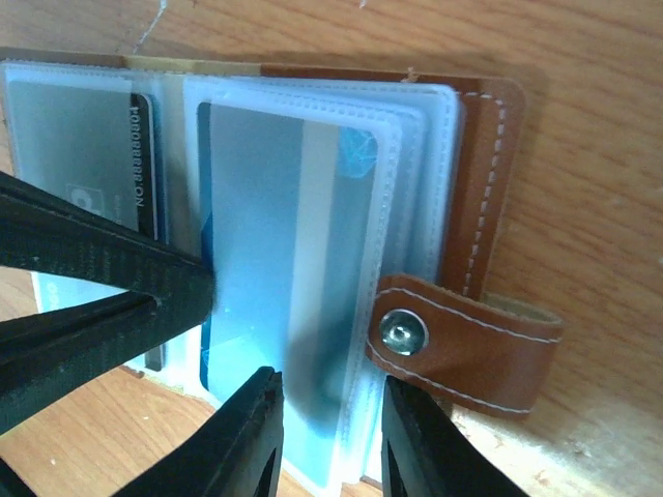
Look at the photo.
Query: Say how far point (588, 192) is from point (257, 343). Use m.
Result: 0.081 m.
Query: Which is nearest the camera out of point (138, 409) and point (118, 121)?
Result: Point (118, 121).
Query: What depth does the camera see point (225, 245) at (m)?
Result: 0.104 m.
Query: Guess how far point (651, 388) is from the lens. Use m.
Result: 0.077 m.
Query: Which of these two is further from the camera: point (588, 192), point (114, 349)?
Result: Point (114, 349).
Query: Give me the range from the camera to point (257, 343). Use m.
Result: 0.105 m.
